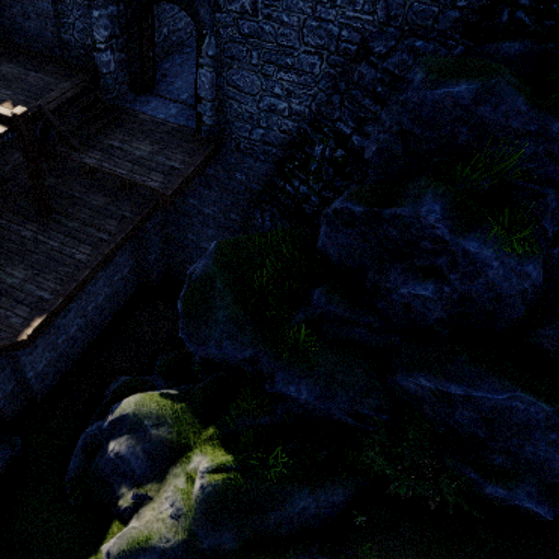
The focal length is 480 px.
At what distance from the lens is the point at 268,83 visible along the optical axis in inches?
485

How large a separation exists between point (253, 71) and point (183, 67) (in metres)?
5.23

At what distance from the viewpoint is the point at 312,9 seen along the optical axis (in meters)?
11.0

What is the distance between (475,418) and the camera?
30.6ft

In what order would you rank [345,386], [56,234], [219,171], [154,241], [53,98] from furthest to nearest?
[154,241] > [219,171] > [56,234] > [53,98] > [345,386]

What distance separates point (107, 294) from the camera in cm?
1553

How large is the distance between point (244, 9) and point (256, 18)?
0.34 meters

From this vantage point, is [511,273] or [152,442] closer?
[511,273]

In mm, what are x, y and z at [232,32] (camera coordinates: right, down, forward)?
(-1207, -5823, 11822)

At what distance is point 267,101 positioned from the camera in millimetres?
12640

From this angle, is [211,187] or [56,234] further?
[211,187]

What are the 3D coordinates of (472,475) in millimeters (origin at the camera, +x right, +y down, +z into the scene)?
(3596, 3770, 9633)

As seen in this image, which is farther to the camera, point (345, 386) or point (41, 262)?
point (41, 262)

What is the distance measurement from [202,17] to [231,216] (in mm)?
5564

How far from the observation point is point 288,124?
12.8 meters

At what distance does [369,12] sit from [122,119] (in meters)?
7.00

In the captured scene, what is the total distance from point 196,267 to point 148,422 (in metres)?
4.17

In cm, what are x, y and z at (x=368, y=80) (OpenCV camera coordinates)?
(179, -422, 1107)

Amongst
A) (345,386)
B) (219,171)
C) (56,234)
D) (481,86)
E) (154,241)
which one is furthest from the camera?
(154,241)

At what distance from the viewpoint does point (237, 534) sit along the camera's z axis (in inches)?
404

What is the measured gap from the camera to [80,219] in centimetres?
1382

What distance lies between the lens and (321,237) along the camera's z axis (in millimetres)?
11057

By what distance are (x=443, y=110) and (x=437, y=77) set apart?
21.8 inches
